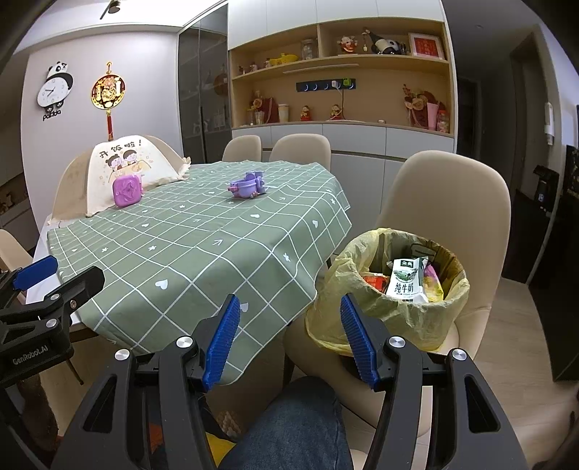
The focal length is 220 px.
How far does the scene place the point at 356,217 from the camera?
1451 millimetres

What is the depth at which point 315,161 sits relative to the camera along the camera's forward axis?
1118 millimetres

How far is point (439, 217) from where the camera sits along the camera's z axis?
0.52 m

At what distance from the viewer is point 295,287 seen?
0.31 meters

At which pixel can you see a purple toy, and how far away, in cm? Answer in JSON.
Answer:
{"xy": [248, 186], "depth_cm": 43.6}

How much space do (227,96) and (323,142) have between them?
1157 millimetres

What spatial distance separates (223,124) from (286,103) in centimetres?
59.1

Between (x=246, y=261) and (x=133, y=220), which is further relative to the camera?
(x=133, y=220)

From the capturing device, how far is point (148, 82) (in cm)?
149.9

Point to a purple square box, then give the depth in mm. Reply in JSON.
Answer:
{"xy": [127, 191], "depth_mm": 478}

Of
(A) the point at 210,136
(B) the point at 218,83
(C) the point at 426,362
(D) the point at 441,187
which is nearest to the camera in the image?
(C) the point at 426,362

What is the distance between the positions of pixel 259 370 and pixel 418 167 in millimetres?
1012

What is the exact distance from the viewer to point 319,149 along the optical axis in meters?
1.10

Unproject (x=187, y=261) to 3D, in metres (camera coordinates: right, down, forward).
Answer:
(-0.125, 0.022, 0.253)

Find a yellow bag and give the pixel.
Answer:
(366, 311)

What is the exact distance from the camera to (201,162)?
2.09m

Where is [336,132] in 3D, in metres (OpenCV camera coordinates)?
(0.296, -0.706, 1.281)

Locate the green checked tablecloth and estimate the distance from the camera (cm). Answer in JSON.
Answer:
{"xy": [203, 239], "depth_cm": 30.2}

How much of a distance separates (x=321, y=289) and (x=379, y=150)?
3.747 feet

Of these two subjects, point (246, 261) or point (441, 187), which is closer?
point (246, 261)

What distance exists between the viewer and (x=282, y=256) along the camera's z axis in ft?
1.01

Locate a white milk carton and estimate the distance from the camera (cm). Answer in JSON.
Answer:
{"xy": [405, 280], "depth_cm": 33.5}
